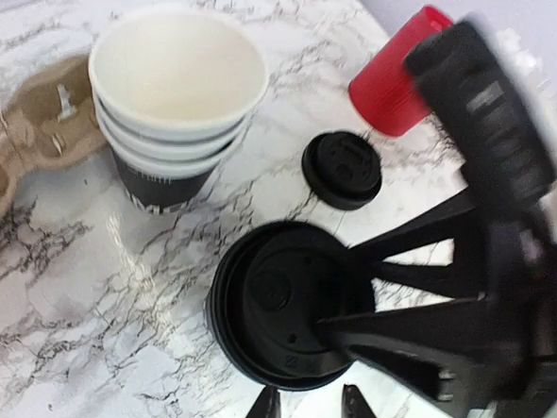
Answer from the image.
If a vertical line through the gripper splits the frame and I delete the piece holding the moulded pulp carrier, is it the left or right piece that gets deleted?
Left.
Which way should the camera turn, right or left, for the moulded pulp carrier to leave the frame before whatever is at the centre of the current view does?
Right.
With two side-by-side cameras at this spot, which would have the bigger pixel offset between views: the moulded pulp carrier or the loose ridged black lid?
The moulded pulp carrier.
Suppose a leash fixed at the camera lets a toy go as far as the moulded pulp carrier at most. Could the toy get to the loose ridged black lid?
No.
